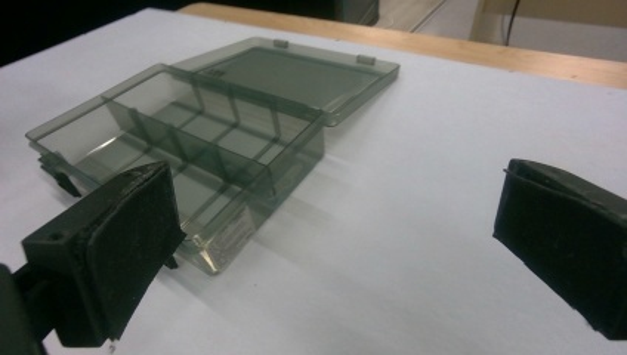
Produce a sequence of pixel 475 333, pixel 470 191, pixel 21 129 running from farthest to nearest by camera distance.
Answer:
1. pixel 21 129
2. pixel 470 191
3. pixel 475 333

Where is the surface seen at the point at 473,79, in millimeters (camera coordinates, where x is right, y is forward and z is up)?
(158, 313, 96)

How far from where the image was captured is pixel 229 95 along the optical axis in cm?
28.2

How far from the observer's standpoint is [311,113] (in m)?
0.238

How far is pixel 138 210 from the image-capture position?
0.063 meters

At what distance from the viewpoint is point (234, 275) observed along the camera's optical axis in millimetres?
192

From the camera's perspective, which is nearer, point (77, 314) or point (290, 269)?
point (77, 314)

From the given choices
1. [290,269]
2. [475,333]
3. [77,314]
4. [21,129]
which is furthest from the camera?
[21,129]

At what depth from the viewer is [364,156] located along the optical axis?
0.833ft

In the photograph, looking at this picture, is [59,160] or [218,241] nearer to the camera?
[218,241]

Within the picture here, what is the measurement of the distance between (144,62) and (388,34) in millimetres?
331

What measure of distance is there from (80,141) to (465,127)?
328 millimetres

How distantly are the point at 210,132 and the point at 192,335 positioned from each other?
0.179 m

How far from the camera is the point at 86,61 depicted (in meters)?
0.438

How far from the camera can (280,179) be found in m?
0.211

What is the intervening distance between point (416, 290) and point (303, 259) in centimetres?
6.6

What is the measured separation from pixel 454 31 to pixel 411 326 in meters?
2.115

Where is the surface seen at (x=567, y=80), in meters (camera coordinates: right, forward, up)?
(0.235, 0.295, 0.089)

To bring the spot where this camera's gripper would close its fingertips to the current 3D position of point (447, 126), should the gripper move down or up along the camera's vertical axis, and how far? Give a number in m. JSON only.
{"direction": "up", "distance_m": 0.049}

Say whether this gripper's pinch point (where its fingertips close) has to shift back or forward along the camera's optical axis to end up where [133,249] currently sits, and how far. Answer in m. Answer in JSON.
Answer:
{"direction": "back", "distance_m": 0.051}

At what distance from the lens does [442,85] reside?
0.312 meters

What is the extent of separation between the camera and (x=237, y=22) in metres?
0.517

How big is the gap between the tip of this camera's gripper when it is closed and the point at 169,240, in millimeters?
58

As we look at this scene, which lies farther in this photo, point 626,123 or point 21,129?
point 21,129

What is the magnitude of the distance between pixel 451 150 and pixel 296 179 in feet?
0.402

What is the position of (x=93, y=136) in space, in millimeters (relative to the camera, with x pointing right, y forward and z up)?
(-196, 286, 36)

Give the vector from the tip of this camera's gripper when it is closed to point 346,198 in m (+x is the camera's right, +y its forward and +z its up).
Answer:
(0.015, 0.113, -0.009)
